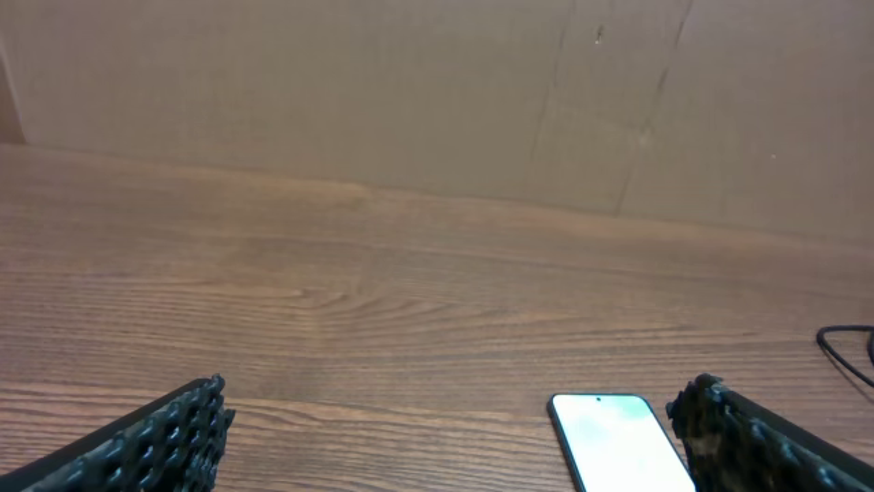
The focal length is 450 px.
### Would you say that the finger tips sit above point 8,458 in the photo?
Yes.

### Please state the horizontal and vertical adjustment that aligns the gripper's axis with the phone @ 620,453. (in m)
Right by 0.119 m; down by 0.172 m.

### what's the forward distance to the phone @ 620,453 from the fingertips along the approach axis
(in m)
0.127 m.

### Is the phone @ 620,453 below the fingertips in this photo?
Yes.

